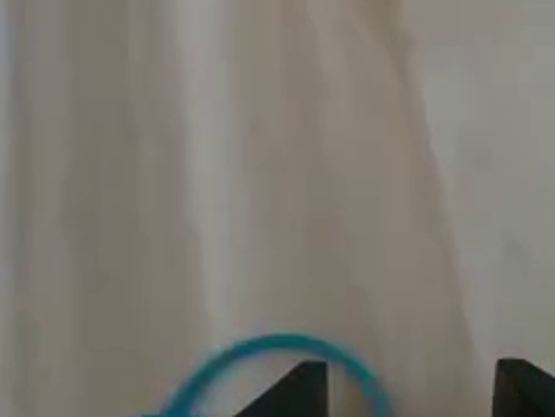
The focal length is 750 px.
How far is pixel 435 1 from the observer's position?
0.489ft

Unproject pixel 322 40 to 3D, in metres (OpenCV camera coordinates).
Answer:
(0.009, -0.033, 0.150)

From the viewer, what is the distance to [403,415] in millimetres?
119

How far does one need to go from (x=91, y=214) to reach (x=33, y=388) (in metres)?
0.033

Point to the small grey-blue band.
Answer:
[283,344]

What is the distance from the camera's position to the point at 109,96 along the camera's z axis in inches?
6.04

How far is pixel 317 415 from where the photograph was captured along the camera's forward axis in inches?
3.49

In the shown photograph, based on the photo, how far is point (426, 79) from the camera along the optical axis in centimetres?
14.2

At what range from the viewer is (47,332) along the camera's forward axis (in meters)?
0.136

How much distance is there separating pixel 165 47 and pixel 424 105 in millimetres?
54

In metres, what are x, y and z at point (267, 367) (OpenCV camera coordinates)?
(-0.002, 0.027, 0.126)

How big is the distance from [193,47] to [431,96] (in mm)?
49

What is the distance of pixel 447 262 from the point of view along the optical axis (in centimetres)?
12.8

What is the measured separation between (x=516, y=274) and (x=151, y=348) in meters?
0.064

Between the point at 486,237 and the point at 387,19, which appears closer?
the point at 486,237

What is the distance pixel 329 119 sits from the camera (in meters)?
0.143
